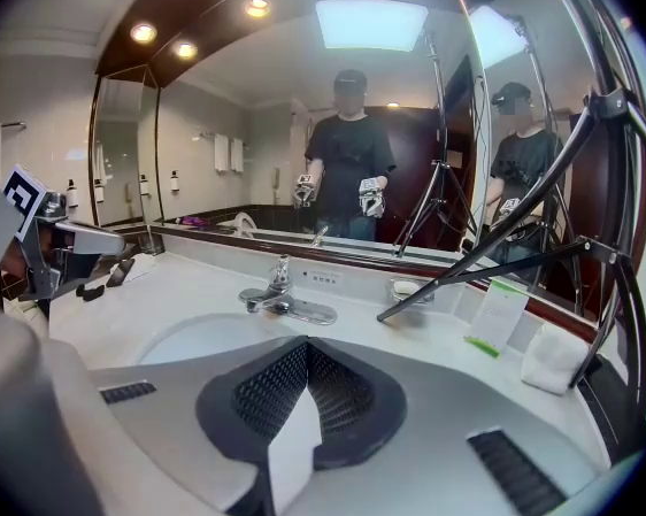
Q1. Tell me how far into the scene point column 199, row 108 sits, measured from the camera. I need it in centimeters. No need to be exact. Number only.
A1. 102

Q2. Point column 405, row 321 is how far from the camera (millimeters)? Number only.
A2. 394

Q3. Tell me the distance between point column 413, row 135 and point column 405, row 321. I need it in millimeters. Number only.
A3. 1664

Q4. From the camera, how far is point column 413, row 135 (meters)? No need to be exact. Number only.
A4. 1.28

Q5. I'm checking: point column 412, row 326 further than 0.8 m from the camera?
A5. nope

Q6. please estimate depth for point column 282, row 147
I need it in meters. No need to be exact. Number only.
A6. 1.69

